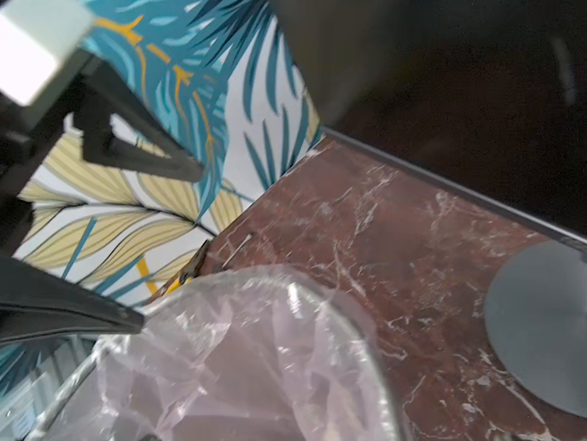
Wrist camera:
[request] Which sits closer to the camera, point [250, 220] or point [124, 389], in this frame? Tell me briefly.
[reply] The closer one is point [124, 389].
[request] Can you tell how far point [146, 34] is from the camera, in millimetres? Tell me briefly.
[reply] 626 millimetres, roughly.
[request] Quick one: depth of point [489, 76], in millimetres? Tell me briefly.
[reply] 257 millimetres, roughly.
